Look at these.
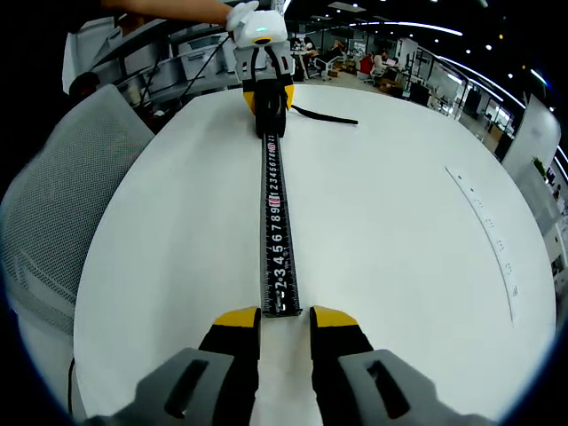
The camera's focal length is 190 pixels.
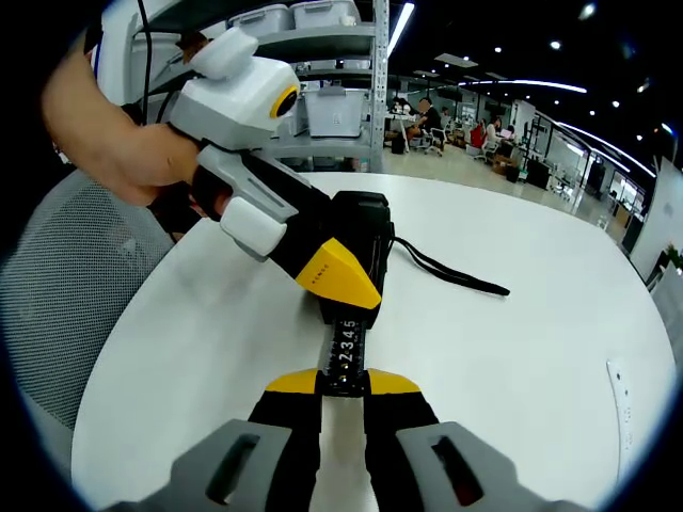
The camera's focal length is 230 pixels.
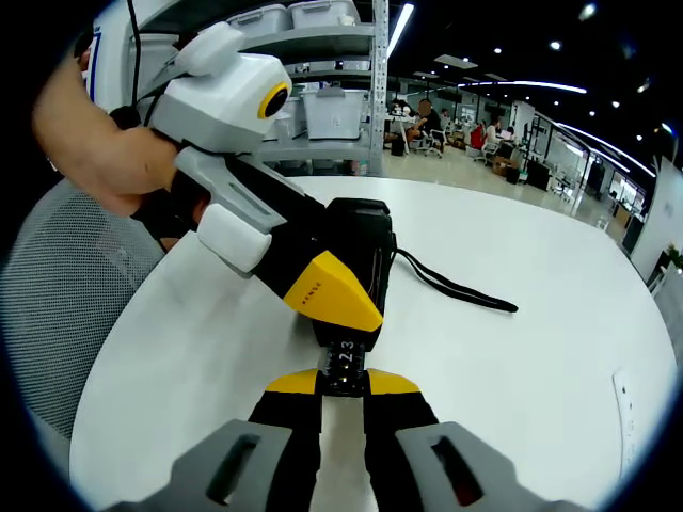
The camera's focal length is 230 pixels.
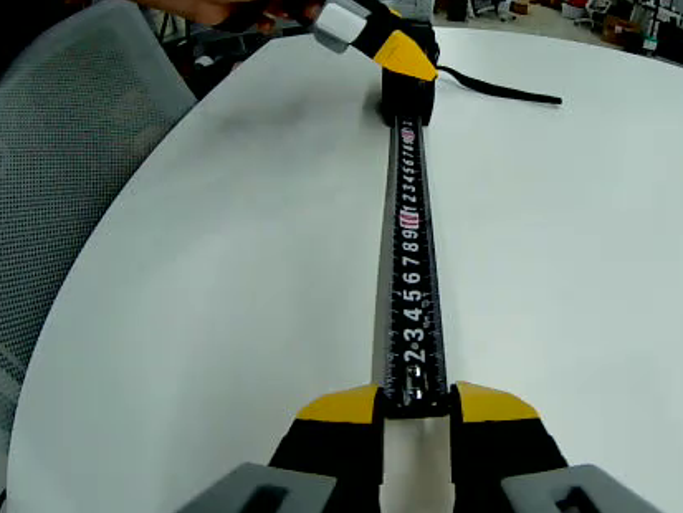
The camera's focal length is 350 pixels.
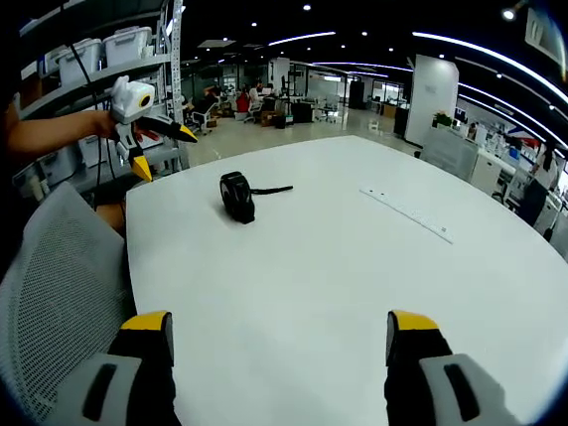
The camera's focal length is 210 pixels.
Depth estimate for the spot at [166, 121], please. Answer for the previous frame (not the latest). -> Estimated at 36.3 centimetres.
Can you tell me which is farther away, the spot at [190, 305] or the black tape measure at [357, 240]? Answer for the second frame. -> The spot at [190, 305] is the farther one.
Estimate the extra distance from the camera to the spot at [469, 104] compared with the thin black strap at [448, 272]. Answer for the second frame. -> I'd say 377.7 centimetres.
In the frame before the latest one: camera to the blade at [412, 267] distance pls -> About 16.4 centimetres from the camera.
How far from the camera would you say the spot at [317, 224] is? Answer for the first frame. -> Depth: 17.3 centimetres.
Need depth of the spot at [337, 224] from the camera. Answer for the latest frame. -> 42.4 centimetres or so.
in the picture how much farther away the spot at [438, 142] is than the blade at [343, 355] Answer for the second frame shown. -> That's about 359.6 centimetres.
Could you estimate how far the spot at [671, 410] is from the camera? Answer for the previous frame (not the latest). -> It's about 9.7 centimetres away.
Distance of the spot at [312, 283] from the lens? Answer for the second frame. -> 12.6 centimetres from the camera.
